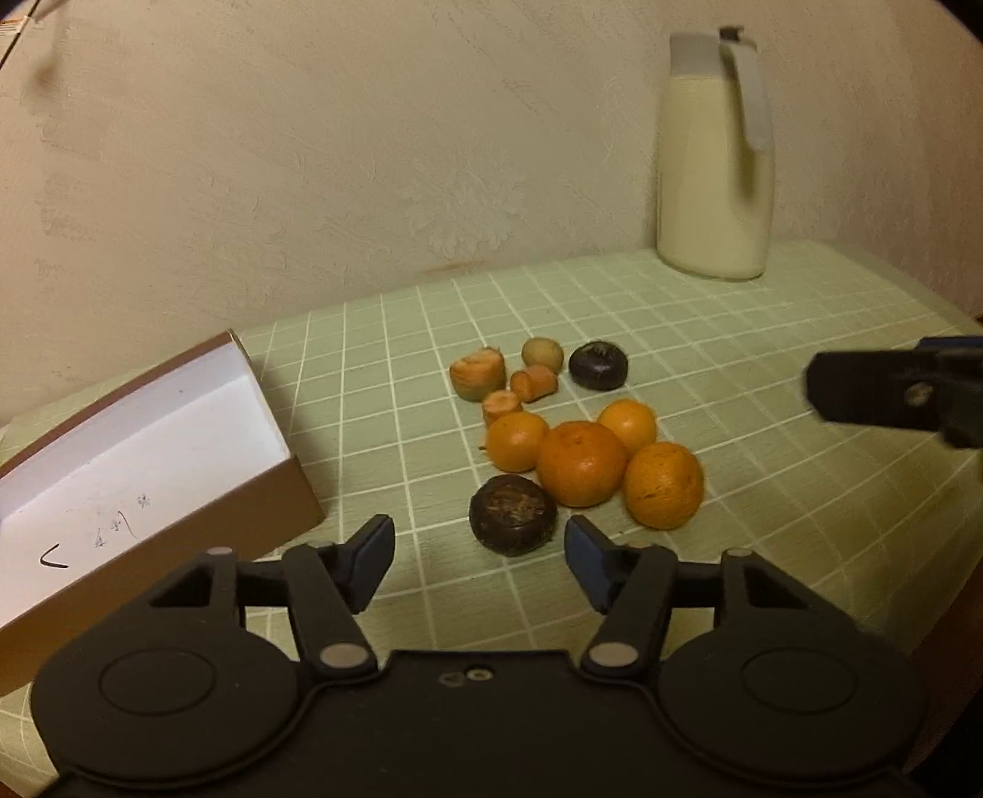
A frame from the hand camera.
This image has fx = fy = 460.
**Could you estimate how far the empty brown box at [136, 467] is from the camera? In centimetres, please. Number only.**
27.9

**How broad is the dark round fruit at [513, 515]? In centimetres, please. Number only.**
4.0

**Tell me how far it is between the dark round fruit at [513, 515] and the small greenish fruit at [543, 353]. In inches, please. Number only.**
5.3

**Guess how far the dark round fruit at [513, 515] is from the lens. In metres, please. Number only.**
0.197

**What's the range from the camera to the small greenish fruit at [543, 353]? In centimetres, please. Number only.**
29.8

